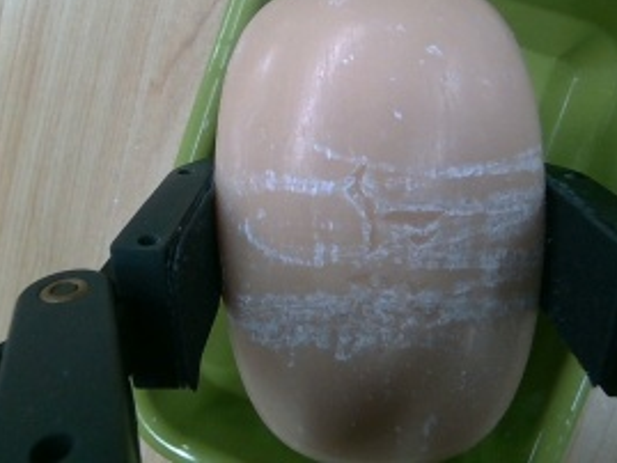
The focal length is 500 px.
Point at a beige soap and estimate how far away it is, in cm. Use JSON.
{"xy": [379, 152], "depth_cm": 6.6}
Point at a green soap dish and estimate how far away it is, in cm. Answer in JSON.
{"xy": [608, 5], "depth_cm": 9.6}
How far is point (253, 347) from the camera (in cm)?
7.5
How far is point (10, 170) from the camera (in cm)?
14.6
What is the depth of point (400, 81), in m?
0.066
